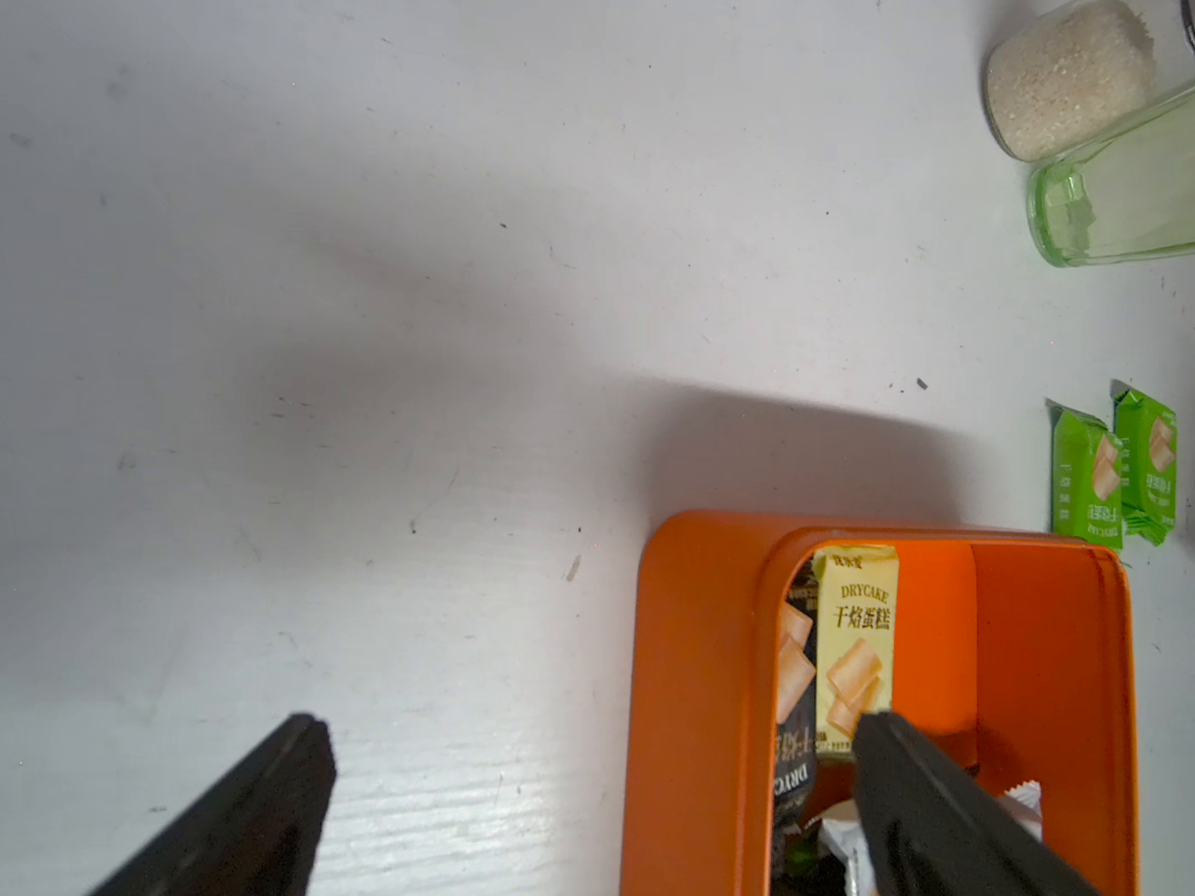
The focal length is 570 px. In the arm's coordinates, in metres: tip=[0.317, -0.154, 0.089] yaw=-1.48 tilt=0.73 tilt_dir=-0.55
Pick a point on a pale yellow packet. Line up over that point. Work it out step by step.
Pale yellow packet: at (857, 573)
Where the gripper would land: (468, 625)
Offset right in the picture ≈ 0.137 m
Offset up in the picture ≈ 0.006 m
Picture right, in the arm's axes = (cos(yaw), sin(yaw)) = (cos(-1.48), sin(-1.48)) = (0.091, -0.996)
Picture up, in the arm's axes = (-sin(yaw), cos(yaw)) = (0.996, 0.091)
Move = offset right * picture right + offset up * picture up = 0.137 * (0.091, -0.996) + 0.006 * (0.996, 0.091) = (0.018, -0.136) m
New position = tip + move = (0.317, -0.154) + (0.018, -0.136) = (0.335, -0.290) m
Distance to move = sqrt(0.018^2 + (-0.136)^2) = 0.137 m
Lined up before the move (within 0.02 m)? 0.137 >= 0.02, so no
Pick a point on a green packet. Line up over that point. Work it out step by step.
Green packet: at (1146, 425)
Where the gripper would land: (468, 625)
Offset right in the picture ≈ 0.391 m
Offset up in the picture ≈ 0.065 m
Picture right, in the arm's axes = (cos(yaw), sin(yaw)) = (cos(-1.48), sin(-1.48)) = (0.091, -0.996)
Picture up, in the arm's axes = (-sin(yaw), cos(yaw)) = (0.996, 0.091)
Move = offset right * picture right + offset up * picture up = 0.391 * (0.091, -0.996) + 0.065 * (0.996, 0.091) = (0.100, -0.384) m
New position = tip + move = (0.317, -0.154) + (0.100, -0.384) = (0.417, -0.538) m
Distance to move = sqrt(0.100^2 + (-0.384)^2) = 0.397 m
Lined up before the move (within 0.02 m)? 0.397 >= 0.02, so no
